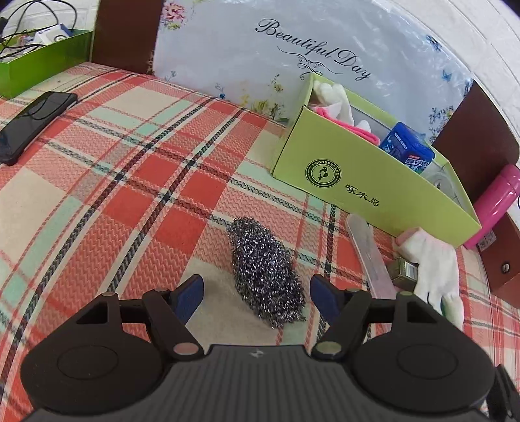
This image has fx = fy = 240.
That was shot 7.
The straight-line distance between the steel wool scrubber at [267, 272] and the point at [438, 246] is 8.7 in.
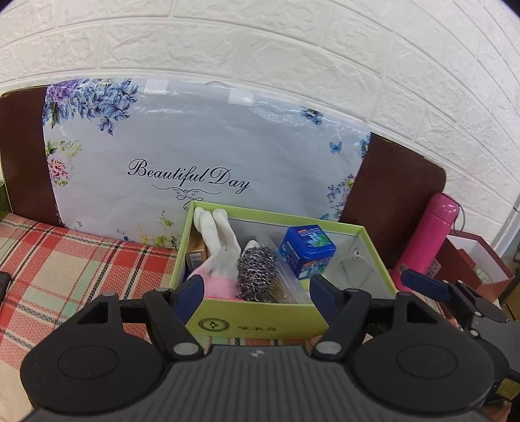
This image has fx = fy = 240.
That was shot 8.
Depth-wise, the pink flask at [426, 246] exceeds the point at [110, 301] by 10.8 in.
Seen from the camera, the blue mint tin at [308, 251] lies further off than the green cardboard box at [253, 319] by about 1.9 in.
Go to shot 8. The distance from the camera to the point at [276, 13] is 8.6 in.
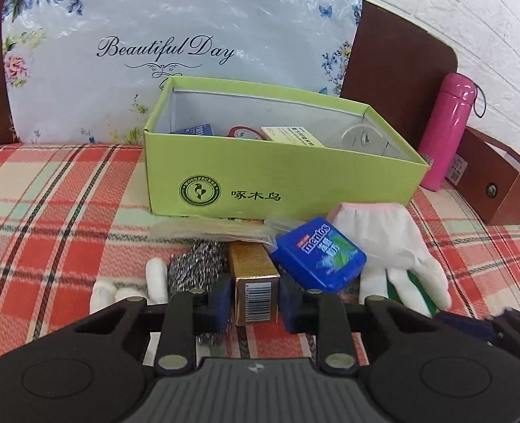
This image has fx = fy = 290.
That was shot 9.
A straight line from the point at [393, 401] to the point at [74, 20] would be 16.4 in long.
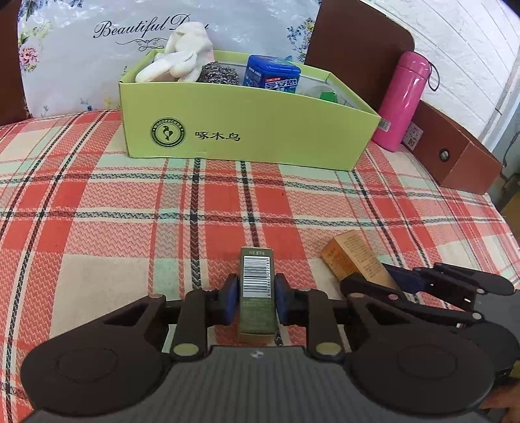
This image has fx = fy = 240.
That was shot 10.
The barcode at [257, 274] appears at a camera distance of 5.7 in.
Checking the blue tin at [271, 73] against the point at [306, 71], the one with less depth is the blue tin at [271, 73].
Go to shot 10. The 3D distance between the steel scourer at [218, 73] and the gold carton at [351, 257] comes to 8.6 in.
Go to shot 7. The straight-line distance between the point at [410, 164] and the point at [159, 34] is 16.6 in.
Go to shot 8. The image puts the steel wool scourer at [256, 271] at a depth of 10.3 in.
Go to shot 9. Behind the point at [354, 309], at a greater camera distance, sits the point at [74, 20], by 5.4 in.
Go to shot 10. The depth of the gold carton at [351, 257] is 7.0 in.
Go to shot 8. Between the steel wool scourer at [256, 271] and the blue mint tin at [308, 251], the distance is 2.8 in.
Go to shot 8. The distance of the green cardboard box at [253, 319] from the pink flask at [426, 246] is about 13.2 in.
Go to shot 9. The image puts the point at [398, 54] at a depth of 13.1 in.
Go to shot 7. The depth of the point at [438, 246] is 8.8 in.
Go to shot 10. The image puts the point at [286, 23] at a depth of 10.5 in.
